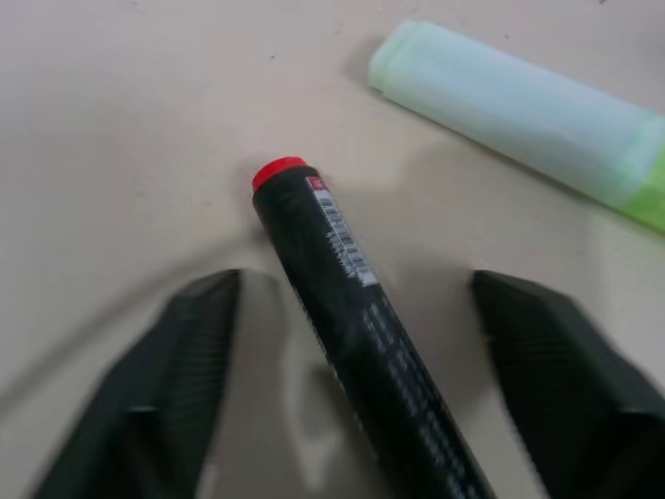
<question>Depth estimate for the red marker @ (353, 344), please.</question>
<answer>Maybe 83mm.</answer>
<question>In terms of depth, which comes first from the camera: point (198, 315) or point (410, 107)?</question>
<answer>It looks like point (198, 315) is nearer.</answer>
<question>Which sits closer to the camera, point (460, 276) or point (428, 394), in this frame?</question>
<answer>Going with point (428, 394).</answer>
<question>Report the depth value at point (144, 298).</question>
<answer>It's roughly 102mm from the lens.</answer>
